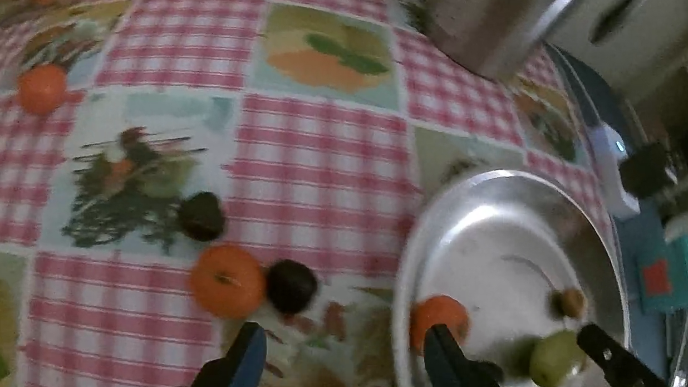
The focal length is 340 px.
width of the dark round fruit at pixel (290, 280) in scene (meters):
0.025
the steel plate at pixel (501, 240) distance from the dark round fruit at pixel (290, 280) (meters):
0.159
farther object (the dark round fruit at pixel (290, 280) | the steel plate):
steel plate
camera range to the small orange at pixel (225, 283) (meters):
0.149
